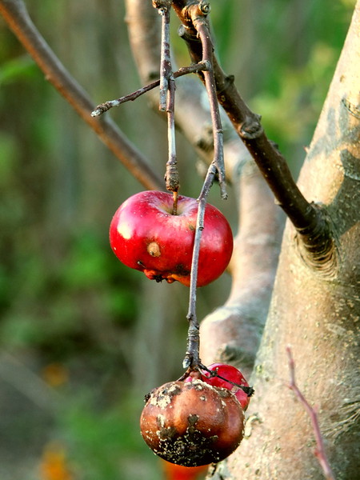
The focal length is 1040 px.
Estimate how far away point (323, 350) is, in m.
0.637
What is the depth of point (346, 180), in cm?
60.3
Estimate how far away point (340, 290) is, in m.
0.617
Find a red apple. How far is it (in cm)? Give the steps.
Position in the image: (169, 238)
Edge pixels: (111, 222), (231, 253)
Span in pixels = √((231 − 111)² + (253 − 222)²) = 124 px
Real span ≈ 6.1 cm
Distance = focal length × real span / span in pixels = 1040 × 6.1 / 124 = 51.2 cm
